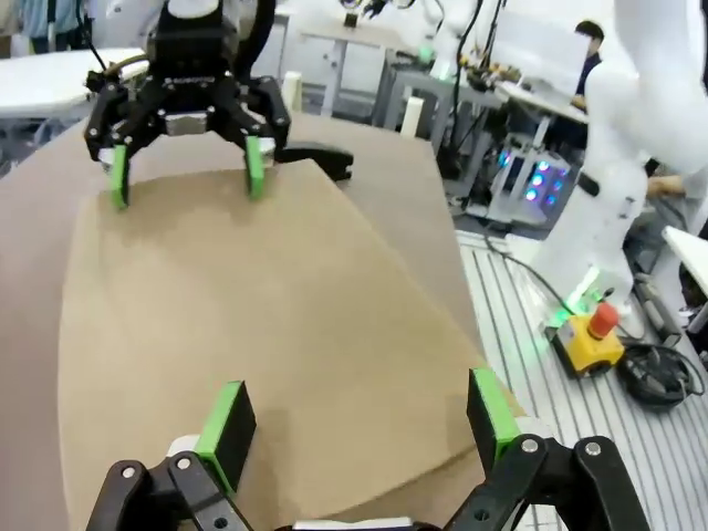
What's the range from the camera to the lid at (277,309)? Use a full sentence. The estimated depth of the lid at (277,309) from the camera is 19.6 cm.
Find out if point (530,382) is farther than 70 cm from the camera
Answer yes or no. No
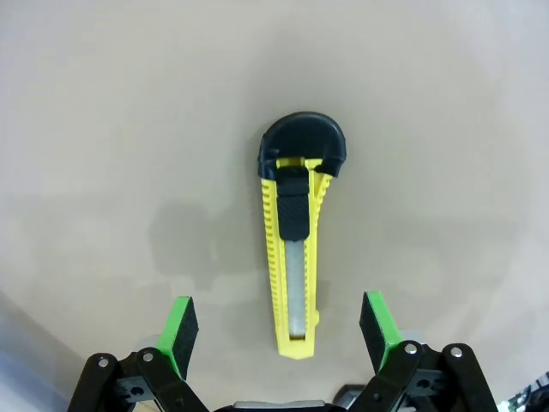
What's the range from the camera to point (484,209)? Use a full sentence. The estimated depth of point (484,209) from the camera is 15.0 cm.
Find out if point (102,168) is farther than 7.6 cm from the camera
Answer yes or no. Yes
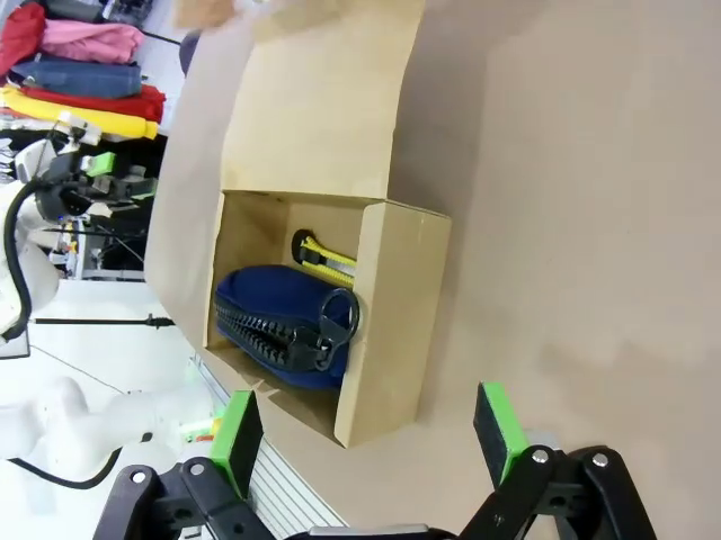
What's the range from the camera to point (639,464)? Use a full sentence. The estimated depth of point (639,464) from the camera is 20.9 cm.
Find out if the yellow-and-black utility knife at (321,259) is farther than 100 cm from the camera
Answer yes or no. No
